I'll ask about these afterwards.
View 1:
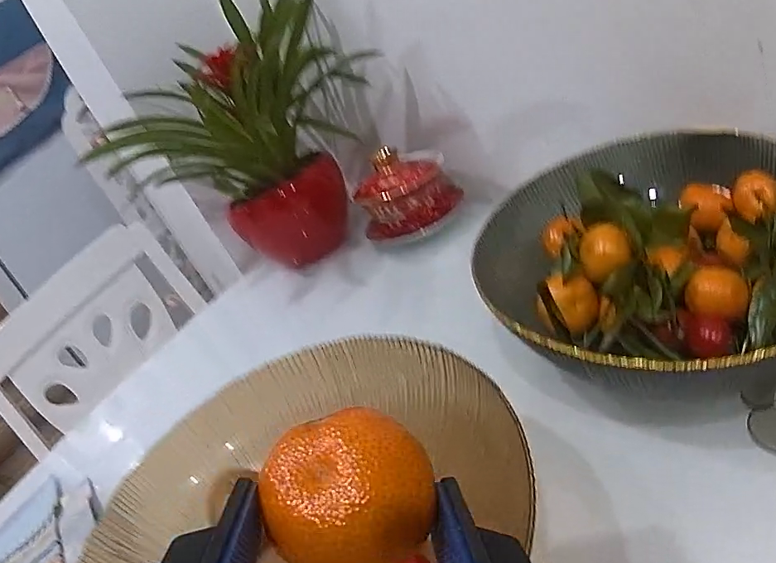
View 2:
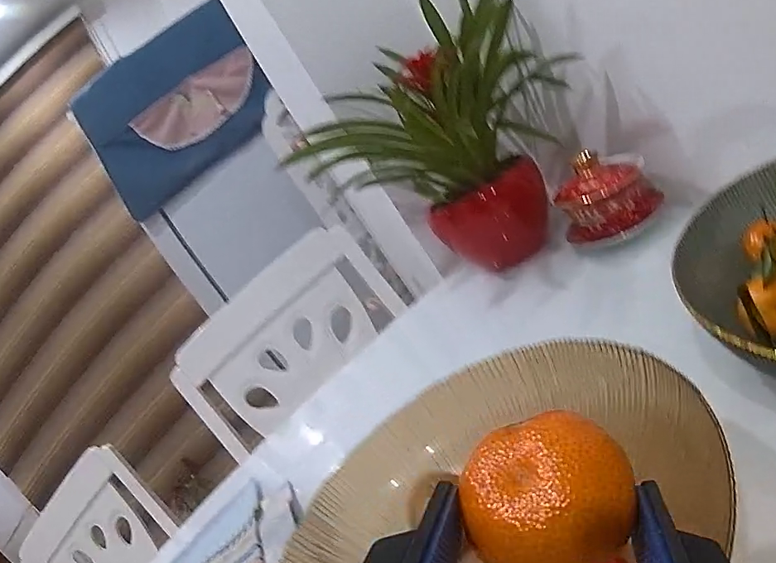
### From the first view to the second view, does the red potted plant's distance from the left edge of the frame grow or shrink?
Grow

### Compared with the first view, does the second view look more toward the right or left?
Left

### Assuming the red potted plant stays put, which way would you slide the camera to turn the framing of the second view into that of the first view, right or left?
Right

